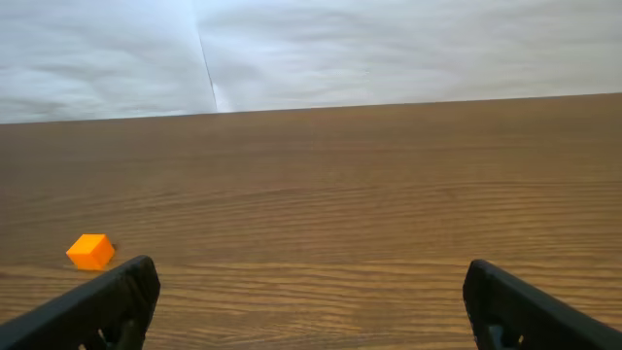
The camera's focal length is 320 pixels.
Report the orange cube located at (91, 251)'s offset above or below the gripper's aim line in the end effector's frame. 14.4 centimeters down
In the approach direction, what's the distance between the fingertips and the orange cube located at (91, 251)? 17.1 centimeters
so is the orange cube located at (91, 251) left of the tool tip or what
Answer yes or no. yes
